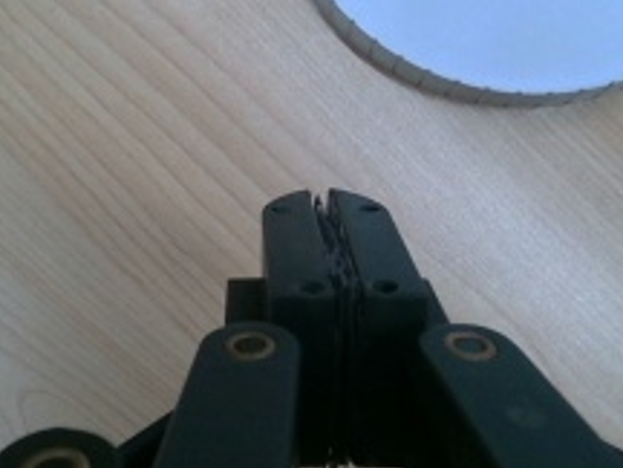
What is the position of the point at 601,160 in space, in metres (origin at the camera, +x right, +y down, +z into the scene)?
(0.098, -0.025, 0.220)

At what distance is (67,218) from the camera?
0.220 metres

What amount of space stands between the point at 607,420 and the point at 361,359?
0.168 metres

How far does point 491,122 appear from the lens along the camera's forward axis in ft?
0.723

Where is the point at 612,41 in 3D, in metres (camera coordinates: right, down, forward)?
(0.098, -0.063, 0.208)

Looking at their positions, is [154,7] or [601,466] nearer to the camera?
[601,466]

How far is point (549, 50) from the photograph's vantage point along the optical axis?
0.208 m

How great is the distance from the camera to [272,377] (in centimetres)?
6.8

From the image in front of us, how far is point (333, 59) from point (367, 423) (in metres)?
0.162

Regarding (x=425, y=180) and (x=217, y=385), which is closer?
(x=217, y=385)

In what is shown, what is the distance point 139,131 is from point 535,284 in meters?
0.147

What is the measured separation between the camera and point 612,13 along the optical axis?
0.686 ft

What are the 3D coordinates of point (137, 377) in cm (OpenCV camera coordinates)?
(-6.1, 5.0, 21.8)

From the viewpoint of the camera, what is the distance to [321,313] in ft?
0.272

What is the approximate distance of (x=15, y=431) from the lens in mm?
217

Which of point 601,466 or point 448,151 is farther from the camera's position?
point 448,151

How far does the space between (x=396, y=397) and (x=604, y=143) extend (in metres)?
0.171

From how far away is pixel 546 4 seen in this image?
8.24 inches

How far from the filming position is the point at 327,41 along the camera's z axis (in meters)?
0.222

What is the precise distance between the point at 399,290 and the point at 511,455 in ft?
0.101
